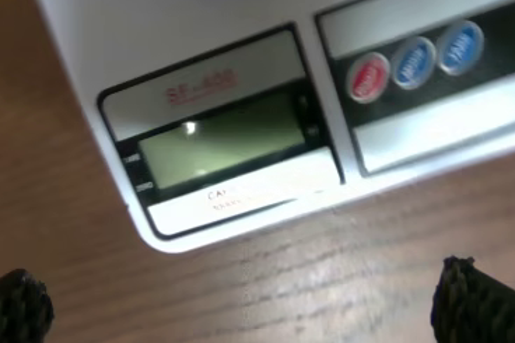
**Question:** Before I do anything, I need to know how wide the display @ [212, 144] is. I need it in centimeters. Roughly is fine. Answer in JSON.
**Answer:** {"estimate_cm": 2}

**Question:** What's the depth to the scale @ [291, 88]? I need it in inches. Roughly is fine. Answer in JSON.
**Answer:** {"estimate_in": 6}

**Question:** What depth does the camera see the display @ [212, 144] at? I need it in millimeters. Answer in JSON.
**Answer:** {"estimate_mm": 149}

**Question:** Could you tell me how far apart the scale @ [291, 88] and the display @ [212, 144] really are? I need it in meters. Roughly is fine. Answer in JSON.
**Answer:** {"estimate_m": 0.03}

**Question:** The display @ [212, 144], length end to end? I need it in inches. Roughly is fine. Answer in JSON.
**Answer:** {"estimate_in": 2}

